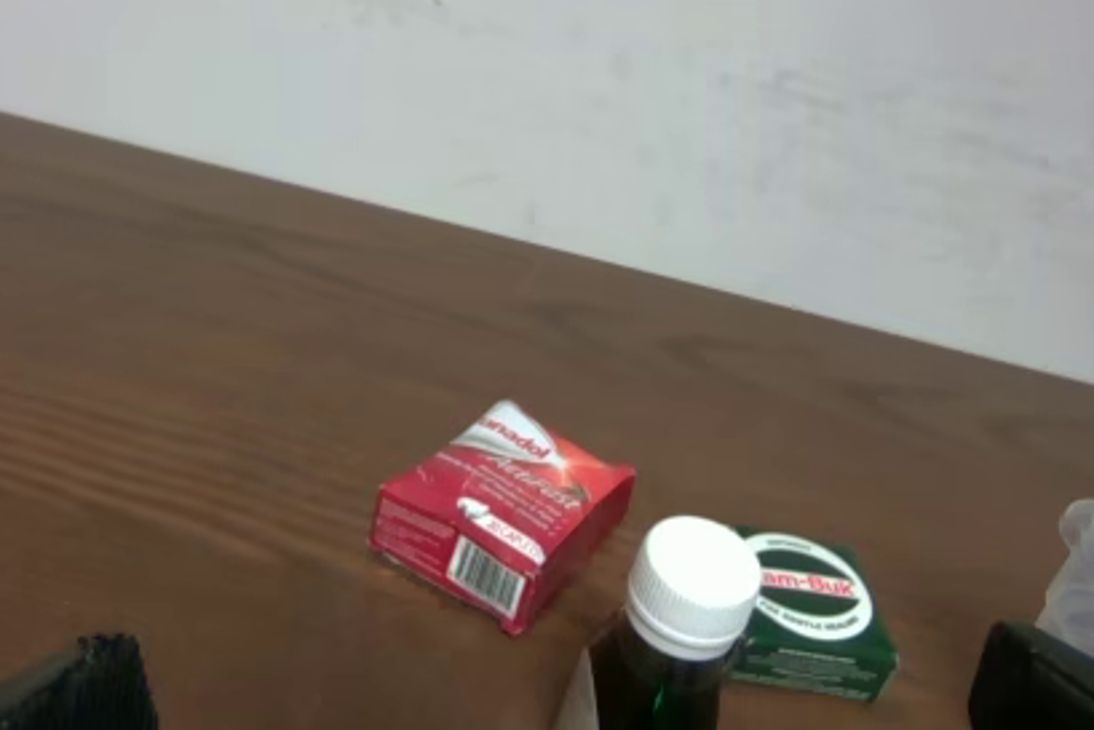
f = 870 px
Query: Which object is smaller, the red box located at [501, 512] or the white cap located at [699, 568], in terms of real physical size?
Result: the white cap
Query: Relative to the bottle, is the green packet closer to or farther from the camera?
Result: farther
Query: To get to the bottle, must the green packet move right or left in the picture?
Result: left
Query: Is the red box located at [501, 512] to the left or right of the white cap located at [699, 568] in the image?
Result: left
